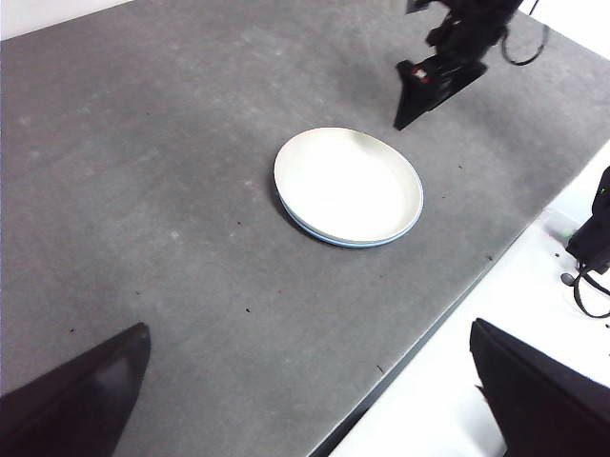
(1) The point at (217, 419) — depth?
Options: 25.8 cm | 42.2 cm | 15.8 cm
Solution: 42.2 cm
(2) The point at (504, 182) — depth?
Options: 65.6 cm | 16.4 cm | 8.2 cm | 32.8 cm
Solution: 65.6 cm
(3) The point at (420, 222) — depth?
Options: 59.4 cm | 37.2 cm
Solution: 59.4 cm
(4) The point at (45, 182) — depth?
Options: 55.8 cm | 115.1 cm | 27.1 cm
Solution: 55.8 cm
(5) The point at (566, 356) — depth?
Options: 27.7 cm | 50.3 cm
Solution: 50.3 cm
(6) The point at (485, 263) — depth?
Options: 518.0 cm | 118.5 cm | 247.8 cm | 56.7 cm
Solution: 56.7 cm
